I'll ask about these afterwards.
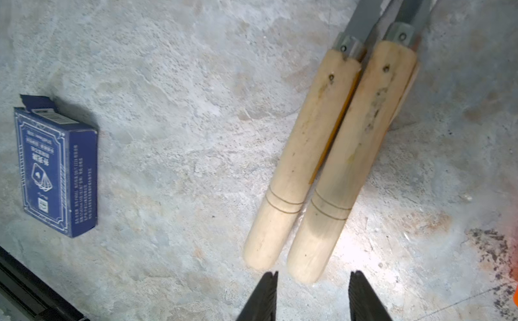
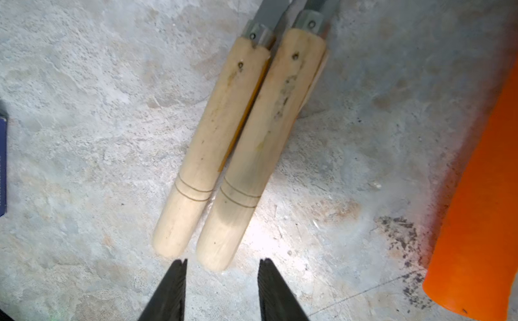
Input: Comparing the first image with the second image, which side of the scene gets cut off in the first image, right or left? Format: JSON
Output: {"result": "right"}
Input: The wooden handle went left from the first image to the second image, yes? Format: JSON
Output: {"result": "yes"}
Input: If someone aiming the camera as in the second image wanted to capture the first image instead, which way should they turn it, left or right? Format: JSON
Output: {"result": "left"}
